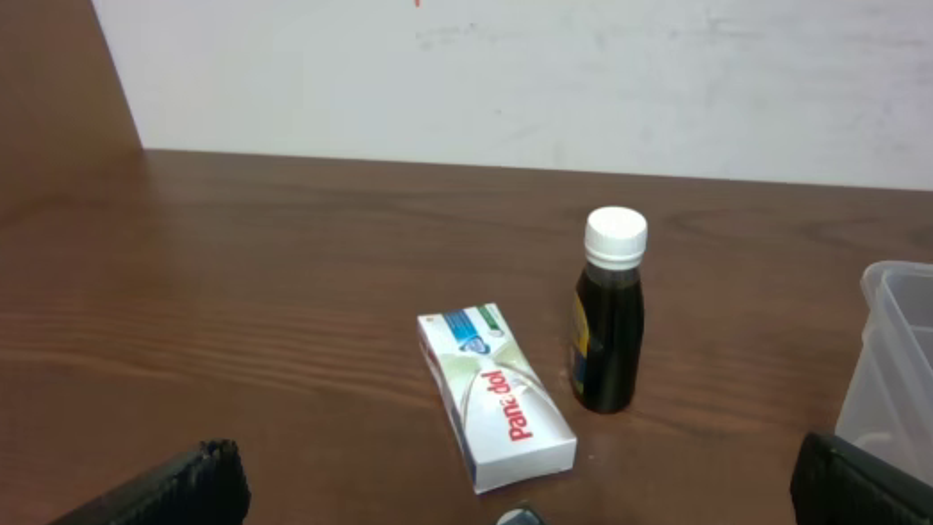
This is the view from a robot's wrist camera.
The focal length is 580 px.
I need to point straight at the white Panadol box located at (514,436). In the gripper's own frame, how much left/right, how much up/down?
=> right by 0.004 metres and down by 0.123 metres
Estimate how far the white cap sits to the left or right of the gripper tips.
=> right by 0.053 metres
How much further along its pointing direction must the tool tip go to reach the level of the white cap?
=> around 0.185 metres
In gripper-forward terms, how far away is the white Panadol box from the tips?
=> around 0.138 metres
